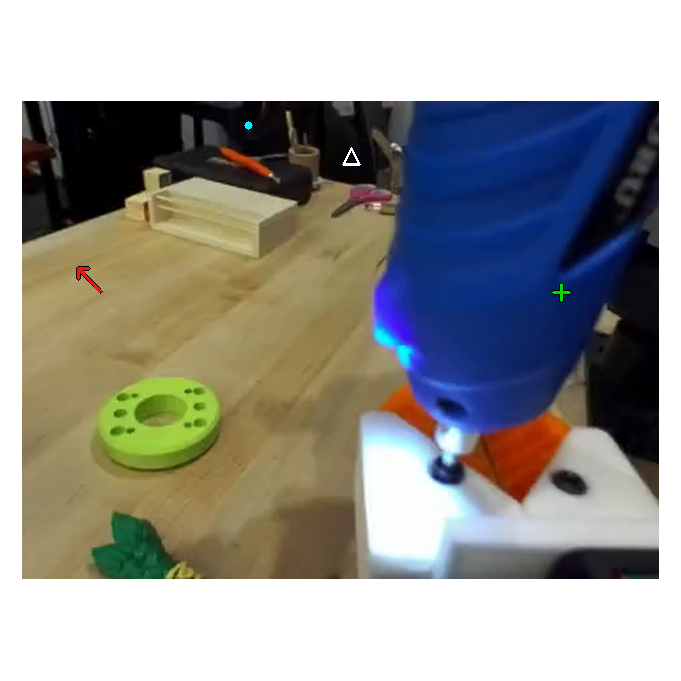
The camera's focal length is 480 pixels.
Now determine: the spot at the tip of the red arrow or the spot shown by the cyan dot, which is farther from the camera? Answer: spot shown by the cyan dot
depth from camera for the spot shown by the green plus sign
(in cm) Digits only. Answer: 10.4
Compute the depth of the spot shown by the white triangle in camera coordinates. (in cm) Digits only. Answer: 168.9
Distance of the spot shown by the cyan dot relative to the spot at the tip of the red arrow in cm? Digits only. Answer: 137.2
